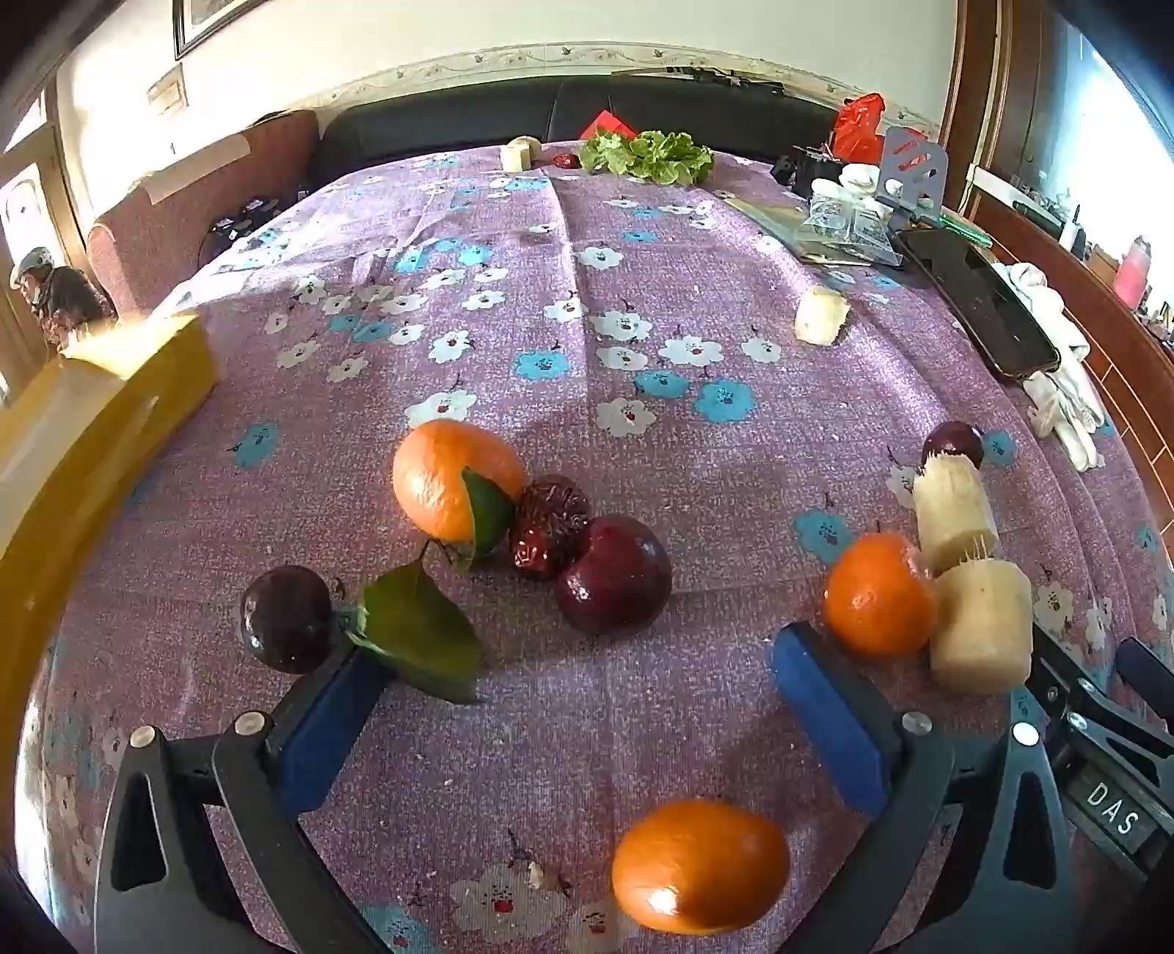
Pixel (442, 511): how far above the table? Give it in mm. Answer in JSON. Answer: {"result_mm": 24}
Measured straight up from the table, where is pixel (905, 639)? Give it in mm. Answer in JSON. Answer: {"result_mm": 21}
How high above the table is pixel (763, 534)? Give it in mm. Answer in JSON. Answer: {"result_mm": 0}
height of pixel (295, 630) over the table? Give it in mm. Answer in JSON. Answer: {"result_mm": 16}
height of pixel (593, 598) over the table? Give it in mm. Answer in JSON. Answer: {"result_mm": 19}
